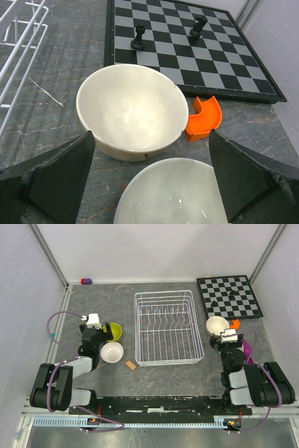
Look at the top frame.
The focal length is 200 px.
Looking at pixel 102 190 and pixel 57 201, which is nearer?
pixel 57 201

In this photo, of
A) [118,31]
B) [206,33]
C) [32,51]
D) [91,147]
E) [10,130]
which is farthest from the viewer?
[206,33]

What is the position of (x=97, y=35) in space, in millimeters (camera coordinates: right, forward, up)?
(-95, 375, 141)

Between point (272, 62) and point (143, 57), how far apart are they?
287 millimetres

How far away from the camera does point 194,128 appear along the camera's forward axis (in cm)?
27.1

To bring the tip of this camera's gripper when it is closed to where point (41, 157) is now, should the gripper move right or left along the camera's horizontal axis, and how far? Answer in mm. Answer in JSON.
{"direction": "left", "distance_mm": 52}

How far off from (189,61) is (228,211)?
0.920ft

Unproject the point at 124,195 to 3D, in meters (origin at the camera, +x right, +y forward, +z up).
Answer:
(-0.018, 0.149, -0.062)

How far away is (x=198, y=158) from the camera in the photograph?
260 mm

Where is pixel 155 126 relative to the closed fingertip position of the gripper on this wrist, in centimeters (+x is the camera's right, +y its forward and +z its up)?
(0.6, 10.2, -0.1)

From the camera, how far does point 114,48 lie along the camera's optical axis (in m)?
0.33

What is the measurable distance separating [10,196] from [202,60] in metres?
0.35

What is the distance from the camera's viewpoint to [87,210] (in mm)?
196

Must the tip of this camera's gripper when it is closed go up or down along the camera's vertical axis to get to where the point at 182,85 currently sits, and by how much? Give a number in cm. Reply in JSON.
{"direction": "up", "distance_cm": 5.8}

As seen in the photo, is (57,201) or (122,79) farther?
(122,79)

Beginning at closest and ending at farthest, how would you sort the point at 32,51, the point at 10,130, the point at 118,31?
the point at 10,130
the point at 32,51
the point at 118,31

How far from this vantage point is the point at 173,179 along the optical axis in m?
0.19

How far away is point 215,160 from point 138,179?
6.5 cm

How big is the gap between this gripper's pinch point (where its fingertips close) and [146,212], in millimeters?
88

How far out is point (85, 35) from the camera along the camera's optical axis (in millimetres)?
367

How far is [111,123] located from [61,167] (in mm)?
157

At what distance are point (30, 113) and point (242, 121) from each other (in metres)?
0.30

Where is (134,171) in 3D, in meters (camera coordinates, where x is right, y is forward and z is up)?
(-0.017, 0.231, -0.068)

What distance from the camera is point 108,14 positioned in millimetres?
389

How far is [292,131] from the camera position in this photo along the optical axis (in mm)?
355

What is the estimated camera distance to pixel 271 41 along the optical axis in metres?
0.43

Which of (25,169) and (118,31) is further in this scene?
(118,31)
